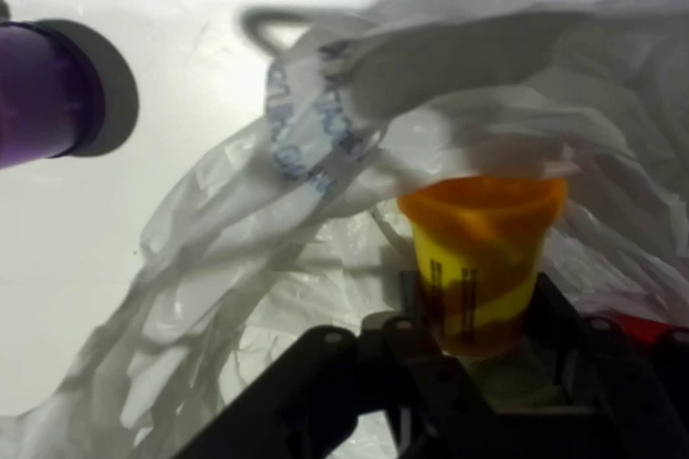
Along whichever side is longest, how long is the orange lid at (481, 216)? 44 mm
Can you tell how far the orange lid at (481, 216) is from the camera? 126 mm
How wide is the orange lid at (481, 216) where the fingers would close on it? 18 mm
